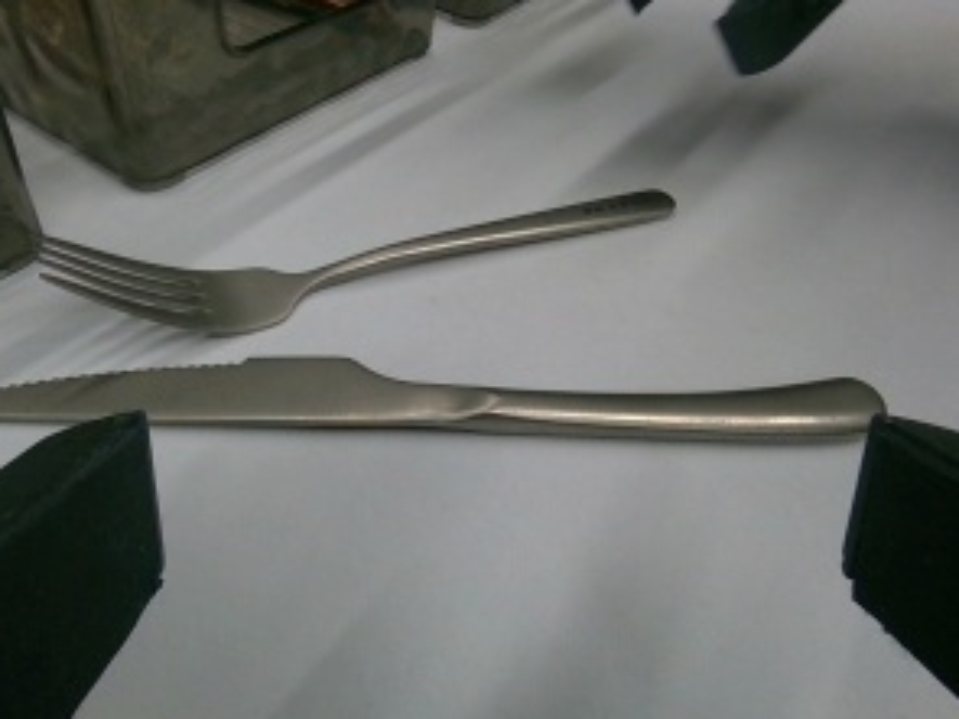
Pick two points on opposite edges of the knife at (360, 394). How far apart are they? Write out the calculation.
True size ≈ 21.5 cm
Endpoints: (15, 386), (883, 408)
Size in the image = √((883 - 15)² + (408 - 386)²) = 868 px
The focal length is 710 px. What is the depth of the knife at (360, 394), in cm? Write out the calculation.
Distance = focal length × true size / size in the image = 710 × 21.5 / 868 = 17.6 cm
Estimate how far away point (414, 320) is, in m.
0.191
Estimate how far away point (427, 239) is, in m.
0.210
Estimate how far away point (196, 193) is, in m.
0.215
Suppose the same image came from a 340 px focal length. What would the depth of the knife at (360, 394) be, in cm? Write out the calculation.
Distance = focal length × true size / size in the image = 340 × 21.5 / 868 = 8.4 cm
